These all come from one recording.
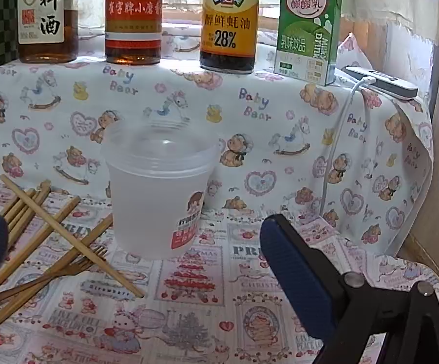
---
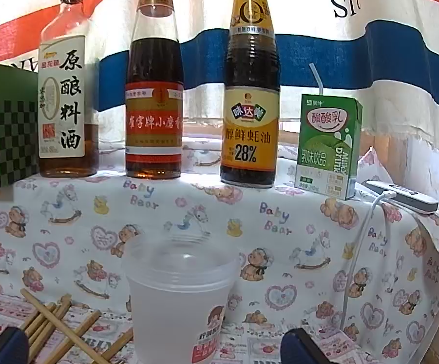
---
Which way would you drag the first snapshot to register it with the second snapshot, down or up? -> Down.
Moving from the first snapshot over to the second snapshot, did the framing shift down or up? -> Up.
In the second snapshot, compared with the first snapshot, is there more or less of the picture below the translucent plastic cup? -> Less.
